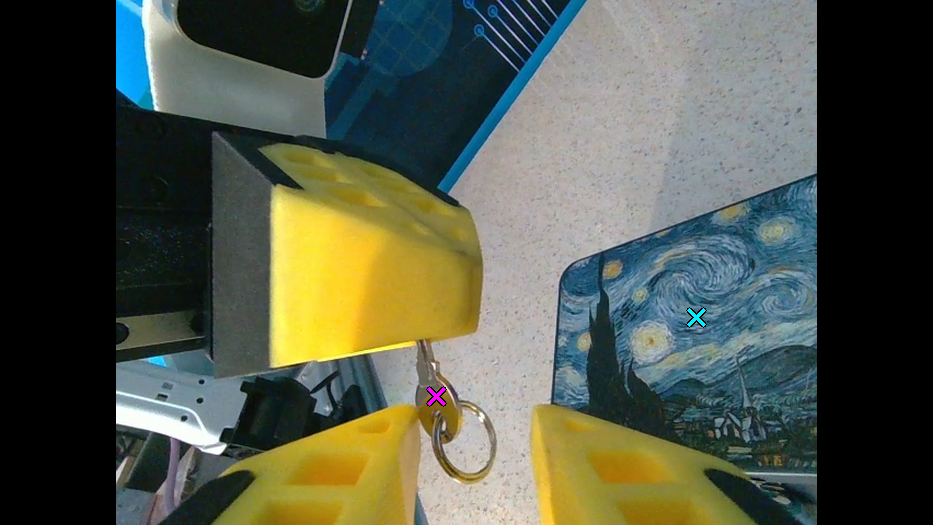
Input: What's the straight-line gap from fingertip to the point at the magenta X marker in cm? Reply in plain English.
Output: It measures 1 cm.
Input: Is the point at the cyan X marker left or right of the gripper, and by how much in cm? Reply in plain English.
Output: Something like 11 cm right.
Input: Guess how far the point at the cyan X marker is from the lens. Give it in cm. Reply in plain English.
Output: 20 cm, roughly.
